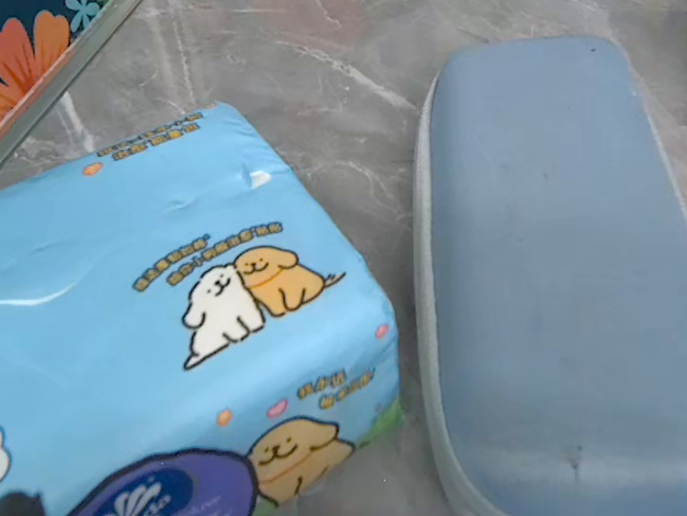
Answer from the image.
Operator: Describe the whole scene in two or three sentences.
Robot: A light blue plastic-wrapped pack printed with cartoon dogs lies on a grey marbled surface, next to a grey-blue case with rounded corners. Part of an item with an orange flower pattern shows in the top left corner.
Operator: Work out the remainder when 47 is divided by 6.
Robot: 5
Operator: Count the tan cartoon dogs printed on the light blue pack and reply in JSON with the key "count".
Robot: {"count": 2}
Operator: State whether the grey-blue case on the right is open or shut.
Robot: The grey-blue case is shut.
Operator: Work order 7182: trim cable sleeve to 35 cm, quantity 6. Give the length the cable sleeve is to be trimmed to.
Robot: 35 cm
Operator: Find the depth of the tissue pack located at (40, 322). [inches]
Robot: Depth: 7.2 inches.
